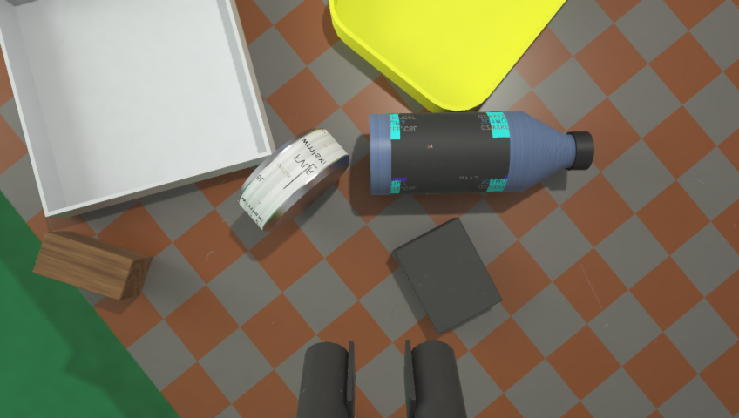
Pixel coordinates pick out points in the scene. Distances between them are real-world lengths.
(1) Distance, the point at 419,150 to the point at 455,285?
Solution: 11.3 cm
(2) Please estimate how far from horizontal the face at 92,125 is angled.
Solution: 0°
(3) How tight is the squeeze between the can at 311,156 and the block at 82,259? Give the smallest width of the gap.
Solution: 9.5 cm
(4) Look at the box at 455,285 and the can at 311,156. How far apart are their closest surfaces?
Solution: 7.3 cm
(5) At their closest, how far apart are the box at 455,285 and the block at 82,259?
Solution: 20.0 cm
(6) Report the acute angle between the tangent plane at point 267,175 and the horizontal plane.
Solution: 14°
